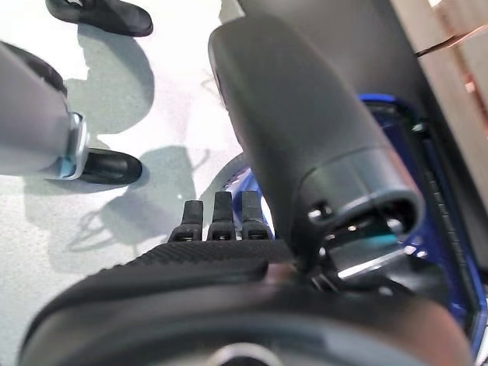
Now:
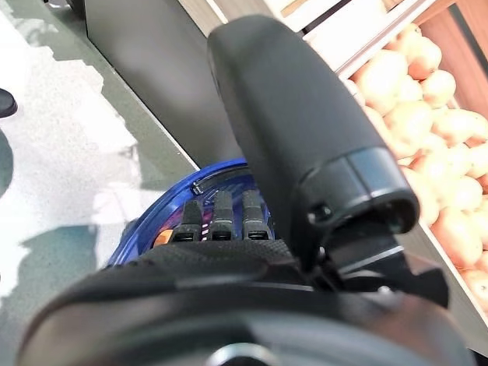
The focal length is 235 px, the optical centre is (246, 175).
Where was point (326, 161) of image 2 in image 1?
on the gripper
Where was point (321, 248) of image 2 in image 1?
on the gripper
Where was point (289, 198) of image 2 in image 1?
on the gripper
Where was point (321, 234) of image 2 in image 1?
on the gripper
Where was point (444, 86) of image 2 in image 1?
out of view
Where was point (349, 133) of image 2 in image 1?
on the gripper
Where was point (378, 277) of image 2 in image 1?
on the gripper
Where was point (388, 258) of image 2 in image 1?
on the gripper
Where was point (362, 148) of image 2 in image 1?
on the gripper
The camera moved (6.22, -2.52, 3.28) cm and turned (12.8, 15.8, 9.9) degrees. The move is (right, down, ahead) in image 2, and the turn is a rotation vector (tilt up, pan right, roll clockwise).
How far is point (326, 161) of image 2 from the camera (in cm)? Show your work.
Same point in image 1: it moves with the camera, so can't triangulate
Depth ≈ 5.6 cm
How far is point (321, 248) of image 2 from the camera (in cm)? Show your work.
Same point in image 1: it moves with the camera, so can't triangulate
Depth ≈ 5.9 cm
